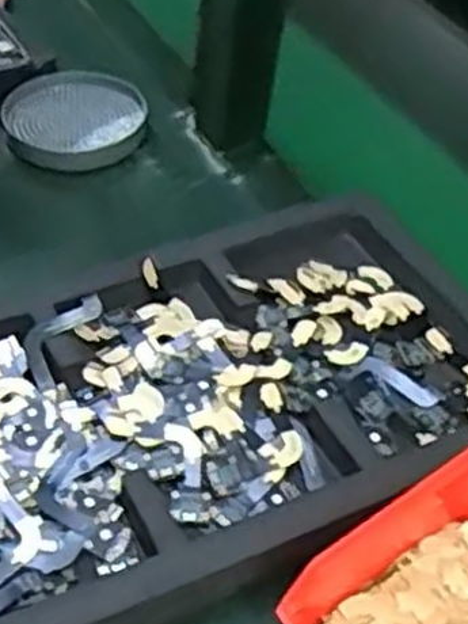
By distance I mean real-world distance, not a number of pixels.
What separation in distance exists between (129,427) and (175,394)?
0.118 feet

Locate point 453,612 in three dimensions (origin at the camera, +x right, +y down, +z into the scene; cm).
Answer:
(10.3, 14.2, 45.8)

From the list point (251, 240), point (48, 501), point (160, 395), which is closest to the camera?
point (48, 501)

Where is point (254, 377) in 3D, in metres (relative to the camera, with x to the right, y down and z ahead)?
(0.011, 0.038, 0.549)

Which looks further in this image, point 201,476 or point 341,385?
point 341,385

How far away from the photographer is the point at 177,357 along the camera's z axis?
55.3 cm

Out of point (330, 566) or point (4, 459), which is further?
point (4, 459)

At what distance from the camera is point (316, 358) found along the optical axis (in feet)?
1.85

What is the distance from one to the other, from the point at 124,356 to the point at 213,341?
0.05 m

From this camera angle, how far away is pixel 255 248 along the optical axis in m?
0.63

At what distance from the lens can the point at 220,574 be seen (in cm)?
44.5

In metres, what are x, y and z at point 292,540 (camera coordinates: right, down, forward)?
(0.028, 0.111, 0.461)

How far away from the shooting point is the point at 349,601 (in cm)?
45.6

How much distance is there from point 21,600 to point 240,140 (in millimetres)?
417

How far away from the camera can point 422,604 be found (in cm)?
45.9

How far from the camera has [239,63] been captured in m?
0.70

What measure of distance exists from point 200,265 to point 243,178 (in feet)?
0.45

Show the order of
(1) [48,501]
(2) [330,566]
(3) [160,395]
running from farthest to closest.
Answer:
(3) [160,395], (1) [48,501], (2) [330,566]

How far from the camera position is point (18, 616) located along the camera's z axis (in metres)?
0.42

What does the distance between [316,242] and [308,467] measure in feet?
0.58

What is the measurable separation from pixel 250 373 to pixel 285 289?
0.253 feet

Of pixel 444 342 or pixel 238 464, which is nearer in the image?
pixel 238 464

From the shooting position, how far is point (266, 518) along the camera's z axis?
46.4 cm
